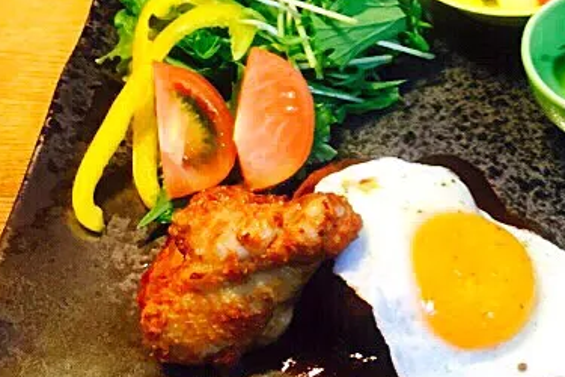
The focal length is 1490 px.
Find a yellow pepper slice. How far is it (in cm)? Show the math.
Location: (145, 94)
Opposite edges: (73, 211), (223, 0)
Size in pixels = √((223 - 73)² + (211 - 0)²) = 259 px
True size ≈ 9.7 cm
Distance from the camera = focal length × true size / size in pixels = 1490 × 9.7 / 259 = 55.8 cm
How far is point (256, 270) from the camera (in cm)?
48.5
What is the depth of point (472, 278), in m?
0.500
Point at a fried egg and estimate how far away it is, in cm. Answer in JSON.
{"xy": [467, 290], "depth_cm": 49.7}
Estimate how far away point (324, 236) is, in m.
0.487
